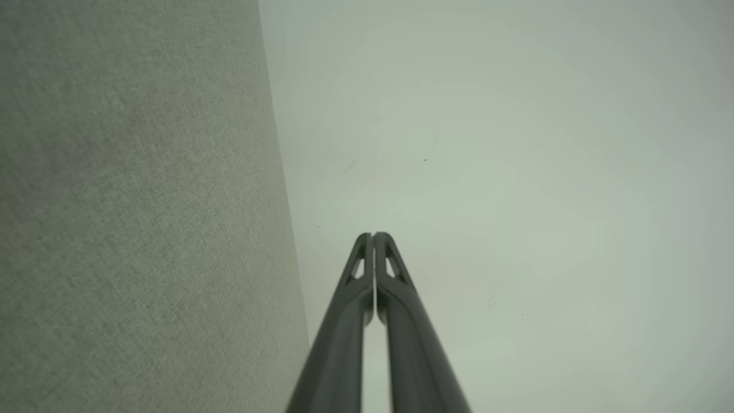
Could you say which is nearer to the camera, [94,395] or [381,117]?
[94,395]

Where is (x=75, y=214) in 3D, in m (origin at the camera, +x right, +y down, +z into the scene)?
(-0.121, 0.006, 0.112)

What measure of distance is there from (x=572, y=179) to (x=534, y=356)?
506 millimetres

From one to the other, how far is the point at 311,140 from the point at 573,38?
1.647 feet

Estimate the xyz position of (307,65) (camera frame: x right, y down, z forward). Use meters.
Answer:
(-0.104, -0.241, 0.503)

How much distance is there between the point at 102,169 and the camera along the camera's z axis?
0.406ft

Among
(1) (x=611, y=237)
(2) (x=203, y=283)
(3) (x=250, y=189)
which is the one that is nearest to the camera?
(2) (x=203, y=283)

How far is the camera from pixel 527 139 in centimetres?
55.7

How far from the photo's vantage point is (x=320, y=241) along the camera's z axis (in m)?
0.711

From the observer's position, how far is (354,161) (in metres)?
0.595

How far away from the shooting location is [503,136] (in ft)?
1.823

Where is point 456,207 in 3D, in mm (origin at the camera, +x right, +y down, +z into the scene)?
(206, 18, 641)

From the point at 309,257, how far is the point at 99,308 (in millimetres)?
624

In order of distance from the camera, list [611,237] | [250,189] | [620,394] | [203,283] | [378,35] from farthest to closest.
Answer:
[620,394] > [611,237] > [378,35] > [250,189] > [203,283]

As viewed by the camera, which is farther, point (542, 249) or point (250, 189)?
point (542, 249)

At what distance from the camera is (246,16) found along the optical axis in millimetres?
264

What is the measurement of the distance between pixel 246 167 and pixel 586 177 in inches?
25.36

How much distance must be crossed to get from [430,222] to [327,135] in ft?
1.020

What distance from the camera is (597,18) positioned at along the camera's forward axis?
44.5cm

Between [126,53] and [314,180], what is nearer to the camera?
[126,53]

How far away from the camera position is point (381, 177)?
61.2cm

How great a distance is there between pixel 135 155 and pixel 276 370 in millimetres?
305

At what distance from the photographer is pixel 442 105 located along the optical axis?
53.1 cm
